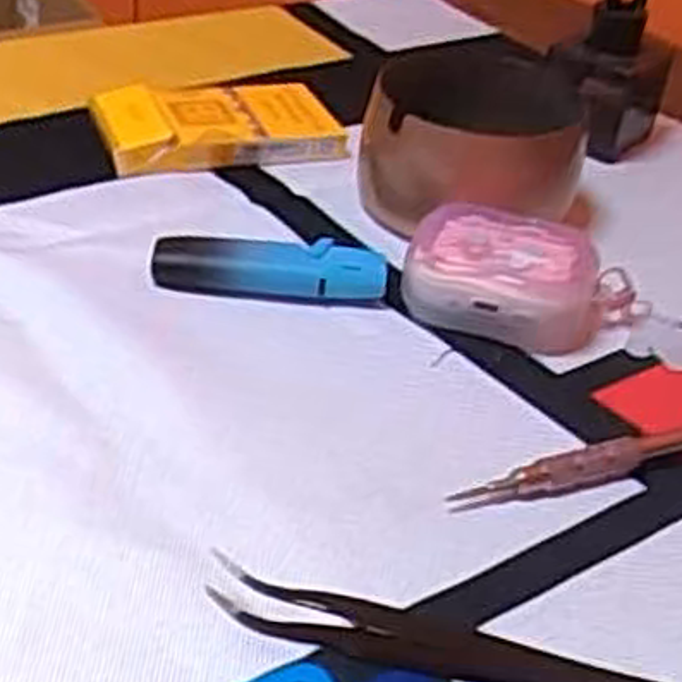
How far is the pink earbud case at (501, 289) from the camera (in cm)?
41.8
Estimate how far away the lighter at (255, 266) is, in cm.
42.0
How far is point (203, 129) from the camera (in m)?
0.503
